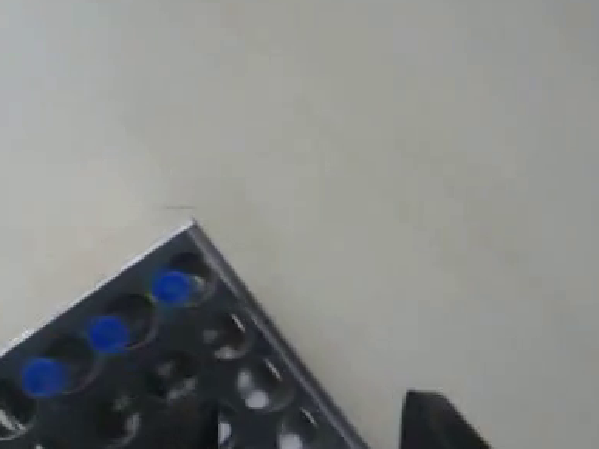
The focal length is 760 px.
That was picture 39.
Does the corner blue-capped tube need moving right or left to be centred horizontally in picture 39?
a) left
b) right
b
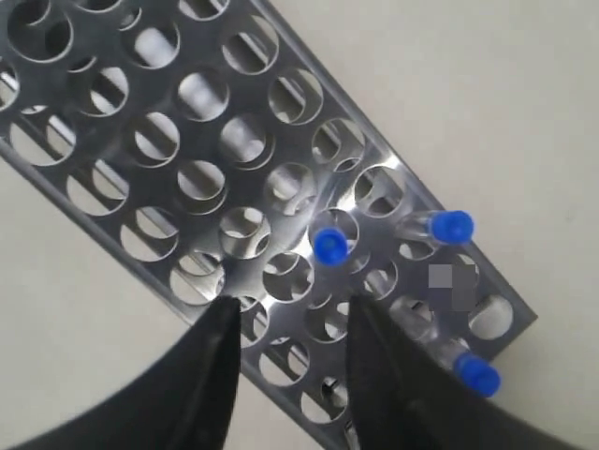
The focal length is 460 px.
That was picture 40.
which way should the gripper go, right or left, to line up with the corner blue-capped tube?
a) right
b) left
a
